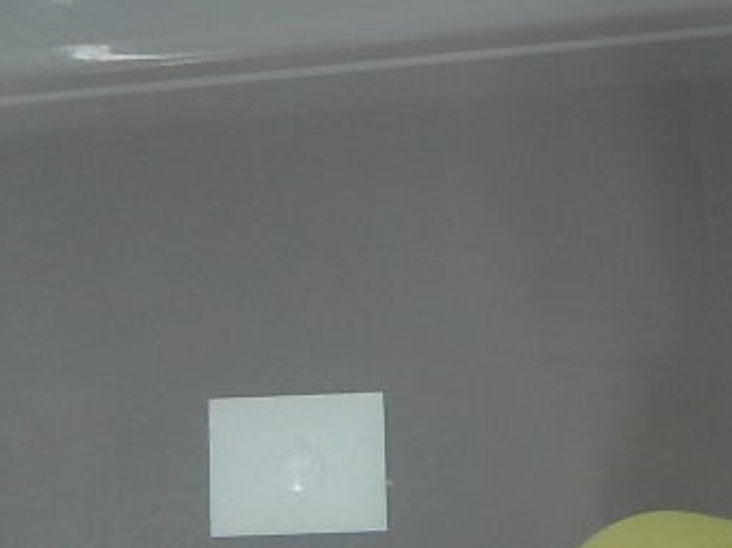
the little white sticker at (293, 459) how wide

roughly 4.5 cm

